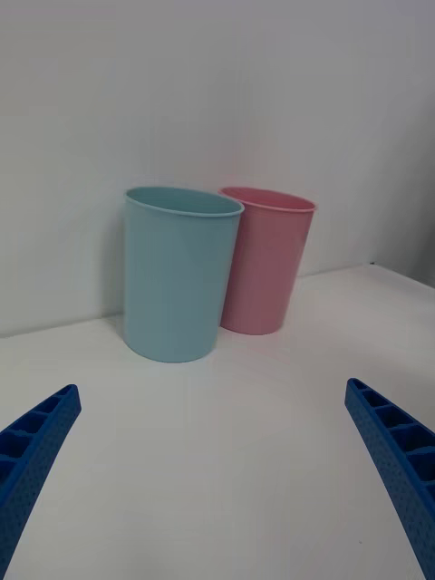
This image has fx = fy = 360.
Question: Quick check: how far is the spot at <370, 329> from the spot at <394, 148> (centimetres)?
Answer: approx. 52.2 cm

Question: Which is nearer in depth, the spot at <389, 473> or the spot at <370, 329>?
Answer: the spot at <389, 473>

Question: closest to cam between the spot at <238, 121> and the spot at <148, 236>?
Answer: the spot at <148, 236>

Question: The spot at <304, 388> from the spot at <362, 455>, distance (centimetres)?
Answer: approx. 11.5 cm

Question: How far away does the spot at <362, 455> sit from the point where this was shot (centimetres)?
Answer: approx. 39.4 cm

